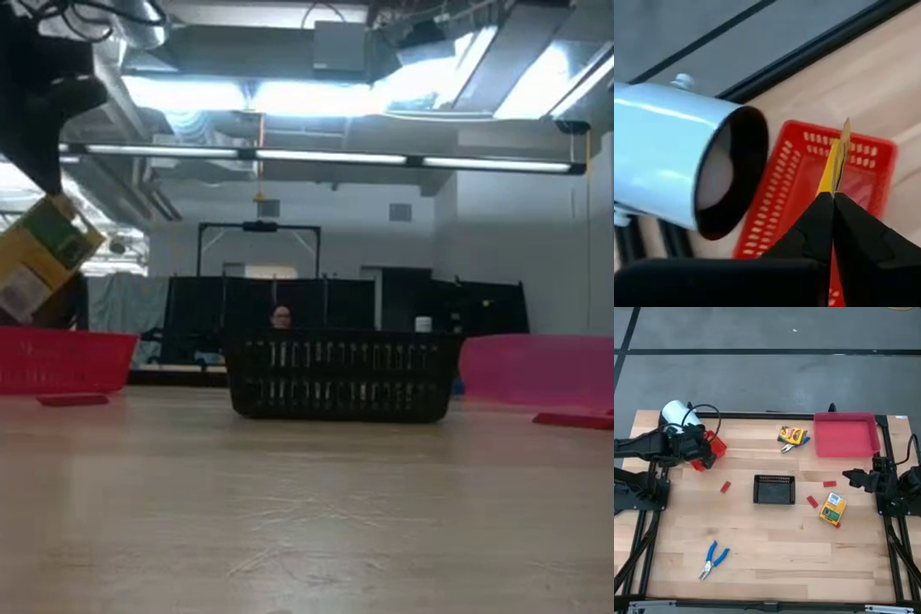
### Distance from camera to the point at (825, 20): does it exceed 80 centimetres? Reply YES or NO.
YES

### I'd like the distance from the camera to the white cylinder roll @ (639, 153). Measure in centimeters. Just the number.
19.5

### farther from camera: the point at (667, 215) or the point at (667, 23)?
point at (667, 23)

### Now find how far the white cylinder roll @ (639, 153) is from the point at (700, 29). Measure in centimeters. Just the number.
179.9

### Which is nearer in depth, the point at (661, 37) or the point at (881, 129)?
point at (881, 129)

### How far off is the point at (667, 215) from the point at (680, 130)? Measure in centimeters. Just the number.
6.0

